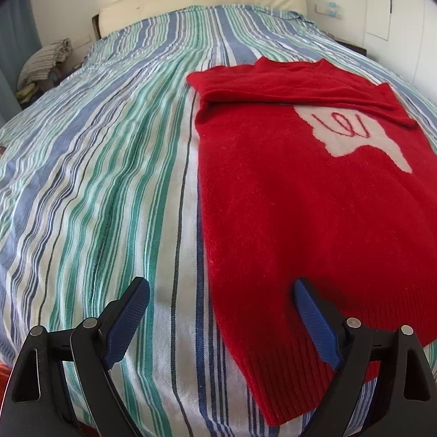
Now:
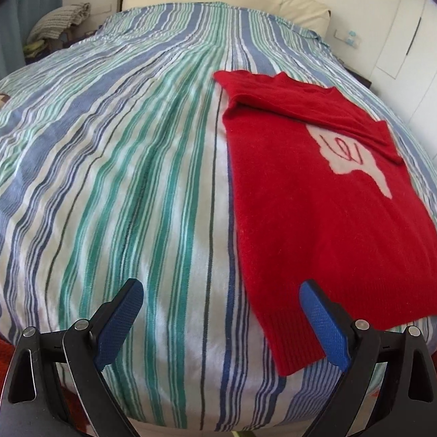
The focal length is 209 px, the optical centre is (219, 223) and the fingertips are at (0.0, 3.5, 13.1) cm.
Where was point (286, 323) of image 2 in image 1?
[269, 371]
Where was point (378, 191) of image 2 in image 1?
[394, 167]
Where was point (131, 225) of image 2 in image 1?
[97, 268]
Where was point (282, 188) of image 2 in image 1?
[260, 193]
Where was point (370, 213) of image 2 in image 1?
[386, 199]
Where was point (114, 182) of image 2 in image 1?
[82, 223]
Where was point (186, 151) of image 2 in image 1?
[153, 172]
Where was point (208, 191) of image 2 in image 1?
[175, 216]
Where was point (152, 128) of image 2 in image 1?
[121, 154]
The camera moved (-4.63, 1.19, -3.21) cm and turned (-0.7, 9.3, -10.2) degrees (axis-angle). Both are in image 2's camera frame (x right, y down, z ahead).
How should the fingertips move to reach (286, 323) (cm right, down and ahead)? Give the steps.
In image 1: (269, 371)
Lens distortion: large, but it mostly cancels out here
Corrected for the turn = (269, 371) rotated by (0.7, -9.3, 10.2) degrees = (208, 368)
Disparity in x = 208 - 286 = -78 px
Pixels from centre = 208 - 219 = -11 px
Depth = (focal length × move right - pixels from centre × move ahead) / disparity = (209 × (-4.63) - (-11) × (-3.21)) / (-78) = (-967.67 - 35.31) / (-78) = -1002.98 / (-78) = 12.9 cm
Right of the camera ≈ 4.7 cm
Down from the camera ≈ 7.1 cm
Offset = (right, down, depth) - fingertips = (4.7, 7.1, 12.9) - (0.0, 3.5, 13.1) = (4.7, 3.6, -0.2) cm
Is that point where the fingertips would close? no
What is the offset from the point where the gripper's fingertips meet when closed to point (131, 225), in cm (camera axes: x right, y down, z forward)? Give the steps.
In image 1: (97, 268)
Lens distortion: too large to triangulate
Depth by eye ≈ 14.7 cm
Right of the camera ≈ -6.6 cm
Down from the camera ≈ 0.1 cm
Offset = (right, down, depth) - fingertips = (-6.6, 0.1, 14.7) - (0.0, 3.5, 13.1) = (-6.6, -3.4, 1.6) cm
Is that point where the fingertips would close? no
